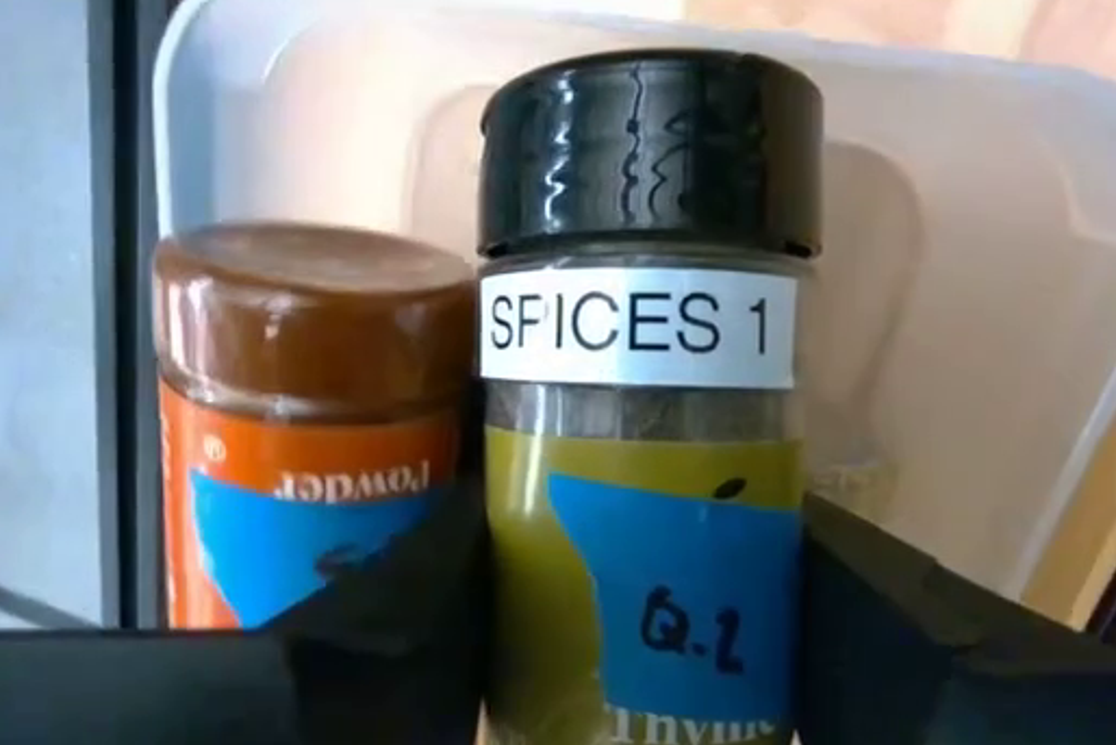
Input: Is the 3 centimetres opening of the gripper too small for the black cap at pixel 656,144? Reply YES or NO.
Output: NO
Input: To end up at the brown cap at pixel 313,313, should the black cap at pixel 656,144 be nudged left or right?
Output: left
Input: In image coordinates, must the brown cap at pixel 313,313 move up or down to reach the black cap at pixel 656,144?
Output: up
